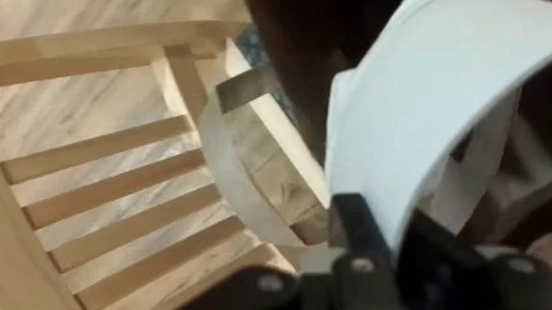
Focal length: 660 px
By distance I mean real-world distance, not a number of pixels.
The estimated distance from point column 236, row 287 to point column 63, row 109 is 59.9 in.
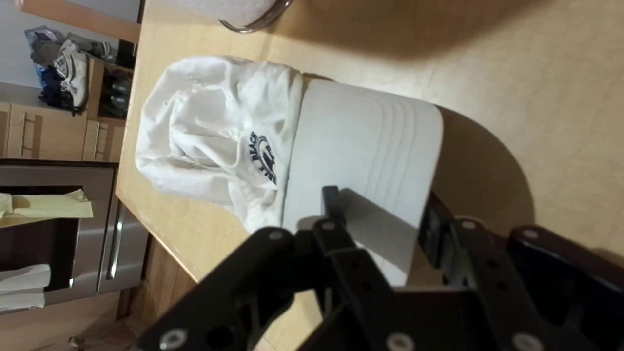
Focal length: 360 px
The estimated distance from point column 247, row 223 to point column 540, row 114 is 7.1 in.
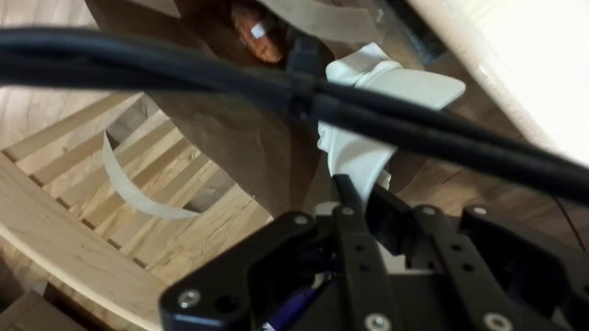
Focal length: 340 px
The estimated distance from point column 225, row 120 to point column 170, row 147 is 14.0 in.
